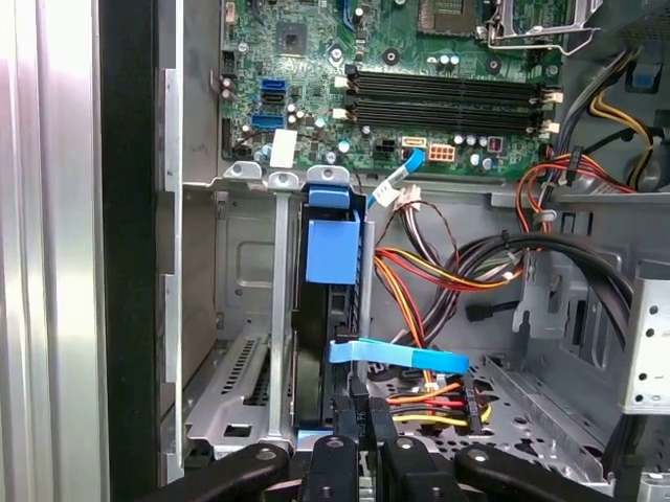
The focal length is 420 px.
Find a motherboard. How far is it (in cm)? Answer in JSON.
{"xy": [373, 81], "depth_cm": 29.1}
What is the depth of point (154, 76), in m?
0.145
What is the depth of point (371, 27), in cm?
29.3
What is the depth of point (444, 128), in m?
0.299
